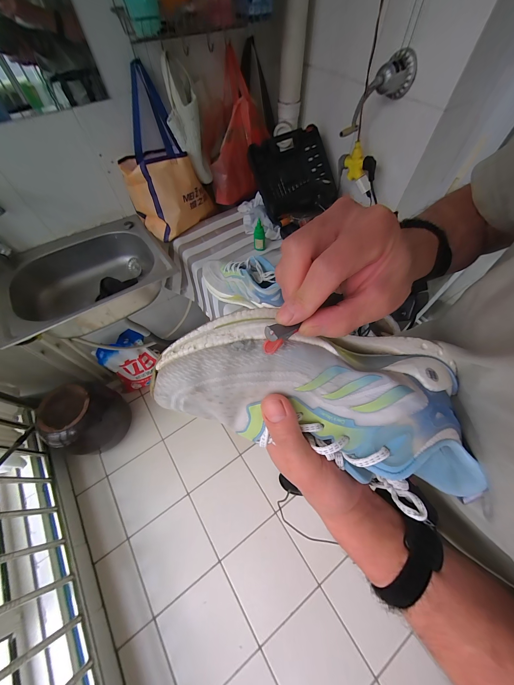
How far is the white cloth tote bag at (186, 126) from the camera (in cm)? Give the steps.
Edges: (175, 58), (199, 179)
Actual span: about 38.4 cm
Apparent span = sqrt((199 - 175)^2 + (179 - 58)^2) = 123 px
Focal length: about 240 px
Distance = focal length * actual span / apparent span = 240 * 38.4 / 123 = 74.9 cm
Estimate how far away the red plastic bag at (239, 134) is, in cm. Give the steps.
Edges: (236, 56), (218, 204)
Actual span: about 52.7 cm
Apparent span = sqrt((236 - 218)^2 + (204 - 56)^2) = 149 px
Distance = focal length * actual span / apparent span = 240 * 52.7 / 149 = 84.9 cm
